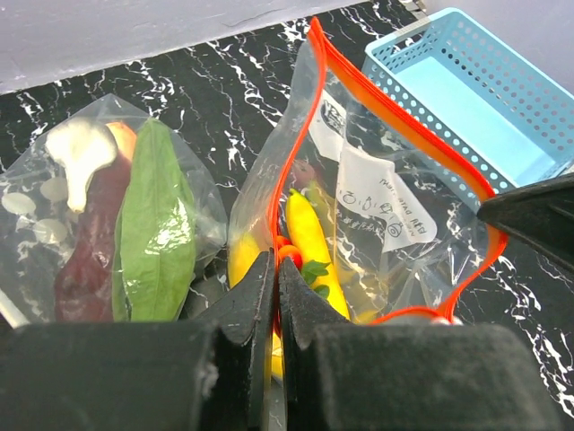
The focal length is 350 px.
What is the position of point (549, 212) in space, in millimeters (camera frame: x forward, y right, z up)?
(176, 136, 3)

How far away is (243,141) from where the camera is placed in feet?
1.56

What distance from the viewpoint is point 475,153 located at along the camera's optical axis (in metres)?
0.41

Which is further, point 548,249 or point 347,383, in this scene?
point 548,249

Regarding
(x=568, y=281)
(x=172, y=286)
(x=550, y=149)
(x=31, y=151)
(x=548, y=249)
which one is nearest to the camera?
(x=548, y=249)

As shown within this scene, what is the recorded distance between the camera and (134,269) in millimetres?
293

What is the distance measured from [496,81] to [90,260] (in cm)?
61.2

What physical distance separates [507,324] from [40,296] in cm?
51.0

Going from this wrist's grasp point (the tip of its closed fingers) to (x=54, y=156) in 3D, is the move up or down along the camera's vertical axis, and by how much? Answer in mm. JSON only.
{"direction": "up", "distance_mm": 77}

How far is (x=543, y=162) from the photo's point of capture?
0.53m

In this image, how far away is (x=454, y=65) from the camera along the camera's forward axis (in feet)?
1.91

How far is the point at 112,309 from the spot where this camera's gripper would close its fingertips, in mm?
214

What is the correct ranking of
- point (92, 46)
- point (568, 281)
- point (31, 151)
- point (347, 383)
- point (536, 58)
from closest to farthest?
point (347, 383), point (31, 151), point (568, 281), point (92, 46), point (536, 58)

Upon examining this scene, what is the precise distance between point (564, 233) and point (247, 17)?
0.55m

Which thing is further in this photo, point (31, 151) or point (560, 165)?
point (560, 165)

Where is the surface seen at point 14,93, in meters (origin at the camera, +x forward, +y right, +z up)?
(0.461, -0.354, 0.165)

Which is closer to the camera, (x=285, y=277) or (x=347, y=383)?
(x=347, y=383)

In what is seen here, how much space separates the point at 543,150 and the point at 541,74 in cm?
11.4

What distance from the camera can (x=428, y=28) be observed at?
526mm

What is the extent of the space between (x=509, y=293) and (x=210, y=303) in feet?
1.18

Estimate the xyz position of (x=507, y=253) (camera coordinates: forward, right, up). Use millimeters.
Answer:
(452, 295, -47)

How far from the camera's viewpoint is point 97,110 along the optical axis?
362 mm

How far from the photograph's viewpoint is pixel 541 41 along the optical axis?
0.56 metres

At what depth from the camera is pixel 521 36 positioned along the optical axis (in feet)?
1.90

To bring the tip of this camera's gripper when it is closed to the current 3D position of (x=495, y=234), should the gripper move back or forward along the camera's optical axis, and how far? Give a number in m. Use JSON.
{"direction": "forward", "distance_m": 0.054}

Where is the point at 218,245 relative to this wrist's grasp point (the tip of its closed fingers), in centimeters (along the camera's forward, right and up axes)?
(19.5, -5.9, -0.8)

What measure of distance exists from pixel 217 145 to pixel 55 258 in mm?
230
